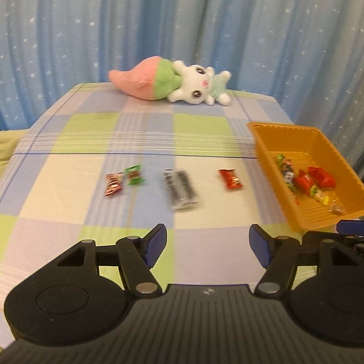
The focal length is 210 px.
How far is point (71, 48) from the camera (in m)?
0.59
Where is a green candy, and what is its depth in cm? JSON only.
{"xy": [134, 174], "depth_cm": 36.3}
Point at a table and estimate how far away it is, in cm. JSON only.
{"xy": [208, 134], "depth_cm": 50.5}
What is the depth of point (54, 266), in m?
0.06
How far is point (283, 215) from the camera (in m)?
0.36
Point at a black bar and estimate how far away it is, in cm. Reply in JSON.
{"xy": [181, 189], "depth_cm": 34.4}
